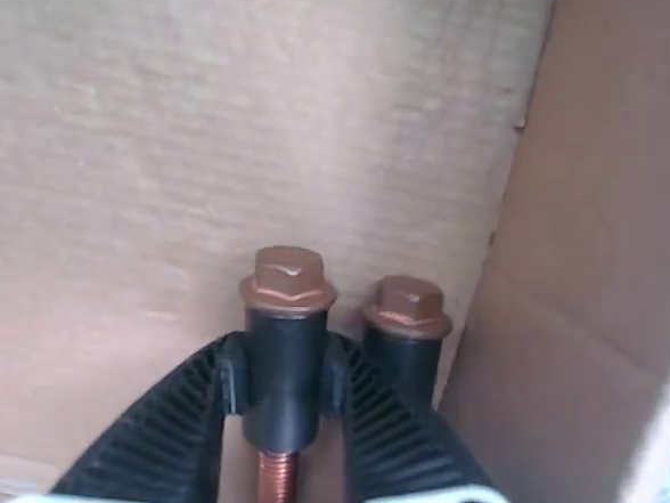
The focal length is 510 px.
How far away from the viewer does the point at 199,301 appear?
134mm

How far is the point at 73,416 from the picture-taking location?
140 millimetres

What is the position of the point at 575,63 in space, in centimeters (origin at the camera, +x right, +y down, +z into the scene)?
(5.2, -4.1, 11.2)

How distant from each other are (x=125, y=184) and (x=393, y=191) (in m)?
0.07

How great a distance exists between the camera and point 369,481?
0.08m

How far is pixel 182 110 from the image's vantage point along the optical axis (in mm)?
126

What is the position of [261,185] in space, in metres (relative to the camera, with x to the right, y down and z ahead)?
(-0.018, -0.017, 0.129)

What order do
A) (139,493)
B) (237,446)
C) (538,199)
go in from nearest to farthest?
(139,493) < (538,199) < (237,446)

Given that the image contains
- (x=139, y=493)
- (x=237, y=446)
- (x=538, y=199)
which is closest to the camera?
(x=139, y=493)

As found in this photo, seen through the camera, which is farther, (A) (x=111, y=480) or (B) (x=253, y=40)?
(B) (x=253, y=40)

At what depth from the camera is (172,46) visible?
12.4 cm

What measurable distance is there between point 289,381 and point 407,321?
1.16 inches

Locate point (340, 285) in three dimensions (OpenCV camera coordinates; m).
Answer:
(0.001, 0.009, 0.134)

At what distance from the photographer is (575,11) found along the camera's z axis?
115mm

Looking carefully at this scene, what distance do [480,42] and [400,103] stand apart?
23 mm

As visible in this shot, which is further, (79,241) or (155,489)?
(79,241)

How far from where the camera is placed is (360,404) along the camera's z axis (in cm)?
10.2

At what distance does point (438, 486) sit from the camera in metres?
0.08

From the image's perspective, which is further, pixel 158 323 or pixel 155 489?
pixel 158 323

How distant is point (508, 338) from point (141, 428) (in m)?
0.08

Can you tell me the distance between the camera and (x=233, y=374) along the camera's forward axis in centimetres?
11.3

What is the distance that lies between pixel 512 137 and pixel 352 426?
80 millimetres

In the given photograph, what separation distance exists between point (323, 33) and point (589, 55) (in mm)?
59
